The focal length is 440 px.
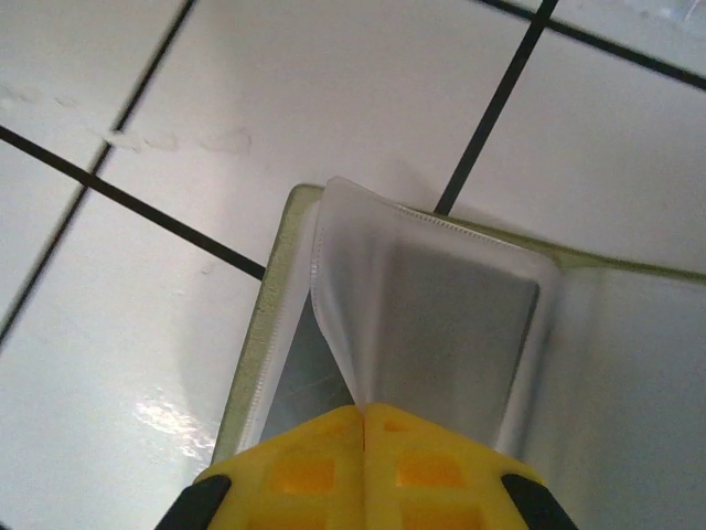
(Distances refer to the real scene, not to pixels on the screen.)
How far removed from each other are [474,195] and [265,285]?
0.06 metres

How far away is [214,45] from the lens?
0.435 feet

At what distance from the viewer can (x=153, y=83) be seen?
134 mm

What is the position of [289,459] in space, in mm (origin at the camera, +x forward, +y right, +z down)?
(70, -10, 31)

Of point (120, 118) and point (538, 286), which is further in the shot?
point (120, 118)

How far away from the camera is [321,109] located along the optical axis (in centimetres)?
12.6

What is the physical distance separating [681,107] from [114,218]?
0.16 m

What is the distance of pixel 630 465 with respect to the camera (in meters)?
0.10

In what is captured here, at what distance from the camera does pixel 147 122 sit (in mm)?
132

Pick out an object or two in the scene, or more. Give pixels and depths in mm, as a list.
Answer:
- card holder (276, 254): 121 mm

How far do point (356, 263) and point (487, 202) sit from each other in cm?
3.9

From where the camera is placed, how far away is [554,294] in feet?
0.37

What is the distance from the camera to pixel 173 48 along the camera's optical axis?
134 millimetres

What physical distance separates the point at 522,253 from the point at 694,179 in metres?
0.05

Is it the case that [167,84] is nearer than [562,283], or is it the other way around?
[562,283]

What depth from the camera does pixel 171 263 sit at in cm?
12.6

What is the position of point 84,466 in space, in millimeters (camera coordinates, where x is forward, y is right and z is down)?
(122, -76, 56)
